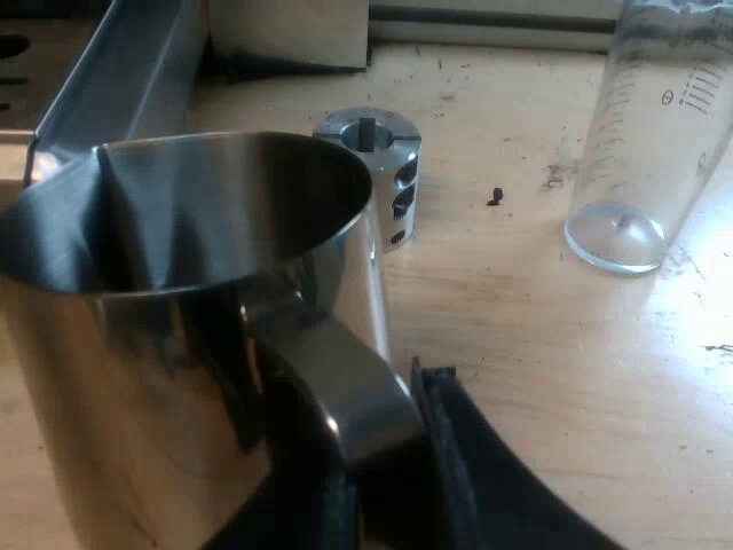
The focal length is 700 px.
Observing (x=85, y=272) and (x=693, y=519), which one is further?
(x=693, y=519)

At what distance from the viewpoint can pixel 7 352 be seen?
23.0cm

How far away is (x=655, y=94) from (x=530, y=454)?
0.385ft

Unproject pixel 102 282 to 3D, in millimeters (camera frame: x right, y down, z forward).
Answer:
(-64, -1, 165)

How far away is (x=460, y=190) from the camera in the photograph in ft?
1.01

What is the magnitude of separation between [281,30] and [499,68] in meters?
0.12

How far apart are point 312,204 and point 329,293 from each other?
0.04 m

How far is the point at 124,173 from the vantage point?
0.17 metres

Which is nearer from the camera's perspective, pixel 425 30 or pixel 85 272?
pixel 85 272

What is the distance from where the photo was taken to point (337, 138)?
0.26 metres

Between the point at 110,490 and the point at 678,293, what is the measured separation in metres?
0.22

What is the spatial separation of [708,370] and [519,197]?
106mm

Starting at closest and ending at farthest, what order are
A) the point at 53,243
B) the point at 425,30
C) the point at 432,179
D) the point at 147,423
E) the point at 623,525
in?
1. the point at 147,423
2. the point at 53,243
3. the point at 623,525
4. the point at 432,179
5. the point at 425,30

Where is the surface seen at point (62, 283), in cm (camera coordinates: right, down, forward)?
(-6.7, -0.1, 15.1)

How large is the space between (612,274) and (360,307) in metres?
0.17

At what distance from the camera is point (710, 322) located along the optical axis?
259mm

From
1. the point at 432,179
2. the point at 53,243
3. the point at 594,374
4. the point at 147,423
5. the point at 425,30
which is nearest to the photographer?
the point at 147,423

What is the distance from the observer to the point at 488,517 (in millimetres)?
72

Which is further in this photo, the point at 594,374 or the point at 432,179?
the point at 432,179

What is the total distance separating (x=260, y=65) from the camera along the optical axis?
366 millimetres

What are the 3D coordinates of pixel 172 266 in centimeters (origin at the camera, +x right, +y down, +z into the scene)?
(-5.1, -0.5, 17.5)

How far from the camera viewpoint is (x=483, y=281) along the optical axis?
0.879ft

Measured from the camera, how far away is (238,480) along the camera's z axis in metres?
0.13
